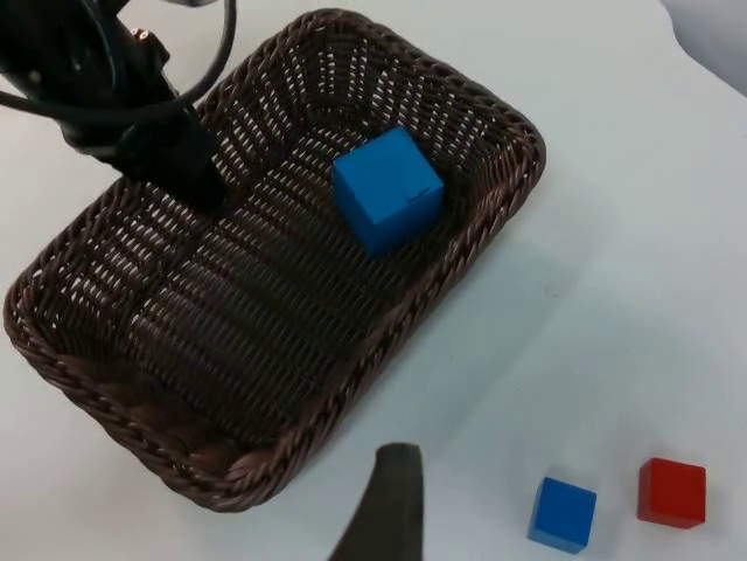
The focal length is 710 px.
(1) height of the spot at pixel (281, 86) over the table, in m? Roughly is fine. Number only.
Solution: 0.06
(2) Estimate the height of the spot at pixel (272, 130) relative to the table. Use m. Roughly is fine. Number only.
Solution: 0.03
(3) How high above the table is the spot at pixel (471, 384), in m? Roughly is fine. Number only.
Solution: 0.00
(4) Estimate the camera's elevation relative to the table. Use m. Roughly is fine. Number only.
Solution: 0.42
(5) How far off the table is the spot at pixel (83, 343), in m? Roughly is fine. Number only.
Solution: 0.03
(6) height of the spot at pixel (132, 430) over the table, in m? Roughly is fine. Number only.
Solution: 0.07
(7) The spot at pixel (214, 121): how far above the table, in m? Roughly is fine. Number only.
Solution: 0.07
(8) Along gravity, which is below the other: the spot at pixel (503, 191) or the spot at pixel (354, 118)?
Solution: spot at pixel (354, 118)
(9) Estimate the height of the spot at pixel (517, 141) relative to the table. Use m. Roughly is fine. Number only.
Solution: 0.07
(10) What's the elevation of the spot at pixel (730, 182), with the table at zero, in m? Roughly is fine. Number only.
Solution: 0.00
